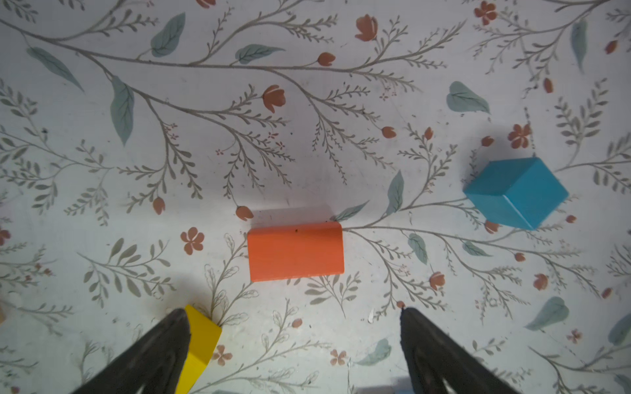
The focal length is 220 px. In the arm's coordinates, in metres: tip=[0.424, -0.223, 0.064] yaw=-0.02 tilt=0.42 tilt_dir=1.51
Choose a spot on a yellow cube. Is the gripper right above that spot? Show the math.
Yellow cube: at (204, 330)
Where the gripper would land: (294, 276)
Error right in the picture ≈ -0.057 m
Error up in the picture ≈ -0.034 m
Picture right, in the arm's axes = (cos(yaw), sin(yaw)) = (cos(-0.02), sin(-0.02)) = (1.000, -0.020)
Picture up, in the arm's axes = (-sin(yaw), cos(yaw)) = (0.020, 1.000)
Move = error right × picture right + error up × picture up = -0.057 × (1.000, -0.020) + (-0.034) × (0.020, 1.000) = (-0.058, -0.033) m
New position = tip + move = (0.424, -0.223) + (-0.058, -0.033) = (0.366, -0.256) m
Length of the move = √((-0.058)² + (-0.033)²) = 0.067 m
Lined up (within 0.02 m)? 0.067 ≥ 0.02, so no
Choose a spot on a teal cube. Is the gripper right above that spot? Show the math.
Teal cube: at (516, 193)
Where the gripper would land: (294, 276)
Error right in the picture ≈ 0.129 m
Error up in the picture ≈ 0.050 m
Picture right, in the arm's axes = (cos(yaw), sin(yaw)) = (cos(-0.02), sin(-0.02)) = (1.000, -0.020)
Picture up, in the arm's axes = (-sin(yaw), cos(yaw)) = (0.020, 1.000)
Move = error right × picture right + error up × picture up = 0.129 × (1.000, -0.020) + 0.050 × (0.020, 1.000) = (0.130, 0.047) m
New position = tip + move = (0.424, -0.223) + (0.130, 0.047) = (0.554, -0.176) m
Length of the move = √(0.130² + 0.047²) = 0.138 m
Lined up (within 0.02 m)? 0.138 ≥ 0.02, so no
